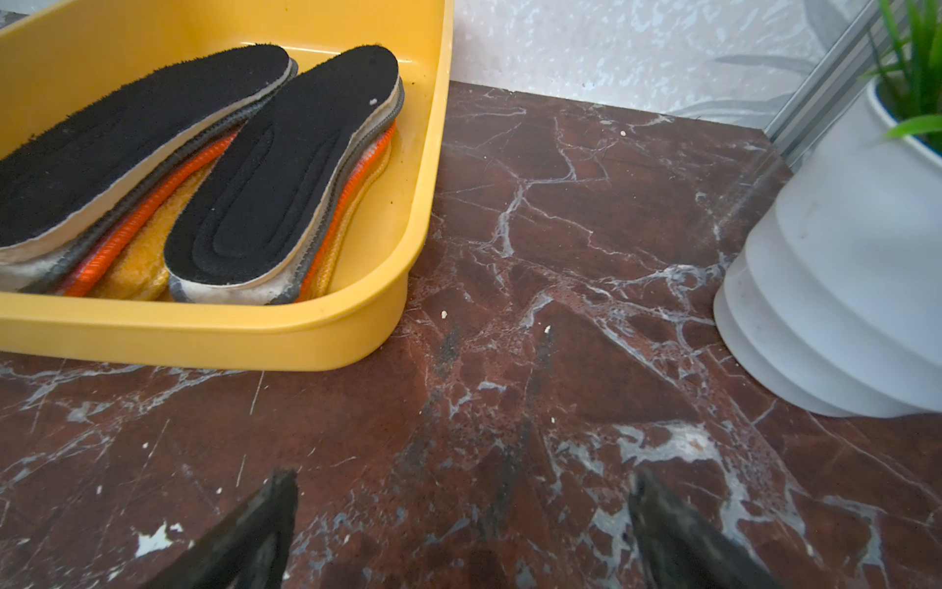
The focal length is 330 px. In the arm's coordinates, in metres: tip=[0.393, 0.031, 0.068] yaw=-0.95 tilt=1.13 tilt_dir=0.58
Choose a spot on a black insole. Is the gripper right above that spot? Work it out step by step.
Black insole: pixel (243, 222)
Spot straight below the gripper: (450, 514)
Offset right in the picture ≈ -0.112 m
Offset up in the picture ≈ 0.113 m
Picture right, in the arm's axes = (cos(yaw), sin(yaw)) = (cos(-0.95), sin(-0.95)) = (0.582, -0.813)
Picture up, in the arm's axes = (-sin(yaw), cos(yaw)) = (0.813, 0.582)
Move = offset right · picture right + offset up · picture up = -0.112 · (0.582, -0.813) + 0.113 · (0.813, 0.582) = (0.027, 0.157) m
Goal = tip + move = (0.393, 0.031) + (0.027, 0.157) = (0.420, 0.188) m
Distance to move = √(0.027² + 0.157²) = 0.159 m
Lined up (within 0.02 m)? 0.159 ≥ 0.02, so no
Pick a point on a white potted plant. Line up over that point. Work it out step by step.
White potted plant: pixel (829, 301)
Spot straight below the gripper: (450, 514)
Offset right in the picture ≈ 0.155 m
Offset up in the picture ≈ 0.067 m
Picture right, in the arm's axes = (cos(yaw), sin(yaw)) = (cos(-0.95), sin(-0.95)) = (0.582, -0.813)
Picture up, in the arm's axes = (-sin(yaw), cos(yaw)) = (0.813, 0.582)
Move = offset right · picture right + offset up · picture up = 0.155 · (0.582, -0.813) + 0.067 · (0.813, 0.582) = (0.145, -0.087) m
Goal = tip + move = (0.393, 0.031) + (0.145, -0.087) = (0.538, -0.056) m
Distance to move = √(0.145² + (-0.087)²) = 0.169 m
Already lined up (within 0.02 m)? 0.169 ≥ 0.02, so no
